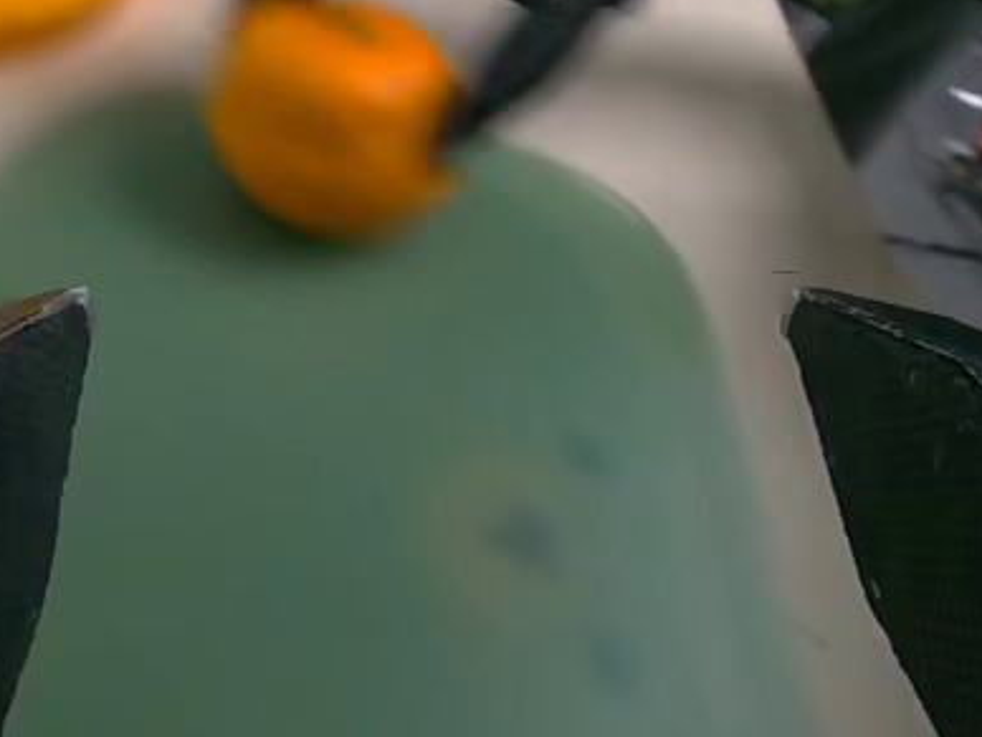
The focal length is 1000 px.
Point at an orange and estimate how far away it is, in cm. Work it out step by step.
Pixel: (332, 92)
Opposite edges: (208, 112), (441, 118)
Apparent span = √((441 - 208)² + (118 - 112)²) = 233 px
True span ≈ 6.2 cm
Distance from the camera = focal length · true span / apparent span = 1000 · 6.2 / 233 = 26.6 cm
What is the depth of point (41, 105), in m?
0.314
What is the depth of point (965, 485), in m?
0.074
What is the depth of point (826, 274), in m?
0.318
